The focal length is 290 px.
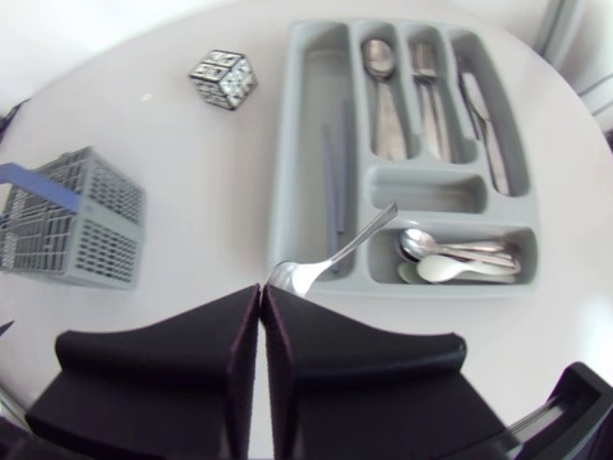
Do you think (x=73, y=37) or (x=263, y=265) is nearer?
(x=263, y=265)

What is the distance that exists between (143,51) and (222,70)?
36.1 centimetres

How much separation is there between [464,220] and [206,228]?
0.278 m

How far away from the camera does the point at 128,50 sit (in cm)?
51.0

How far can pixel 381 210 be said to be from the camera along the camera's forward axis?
26.0cm

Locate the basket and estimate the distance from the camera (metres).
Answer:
[70, 221], 0.215 metres

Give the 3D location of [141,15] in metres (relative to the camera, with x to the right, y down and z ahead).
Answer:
(-0.384, -0.525, 0.478)

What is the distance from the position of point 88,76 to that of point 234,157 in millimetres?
581

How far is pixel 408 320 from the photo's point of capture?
266 millimetres

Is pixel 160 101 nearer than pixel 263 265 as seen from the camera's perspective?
No

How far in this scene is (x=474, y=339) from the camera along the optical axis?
0.813 ft

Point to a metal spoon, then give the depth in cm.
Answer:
(309, 271), 14.7 cm

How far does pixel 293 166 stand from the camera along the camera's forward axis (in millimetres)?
311

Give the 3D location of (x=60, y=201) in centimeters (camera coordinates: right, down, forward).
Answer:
(-22.5, -2.4, 19.7)

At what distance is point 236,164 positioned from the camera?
0.346 metres

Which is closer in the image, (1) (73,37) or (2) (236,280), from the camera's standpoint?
(2) (236,280)

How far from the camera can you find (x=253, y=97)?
0.378 metres

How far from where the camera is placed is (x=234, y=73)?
334mm

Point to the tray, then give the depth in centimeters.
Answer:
(296, 180), 32.1 centimeters

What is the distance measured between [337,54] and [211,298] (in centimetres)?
37.5
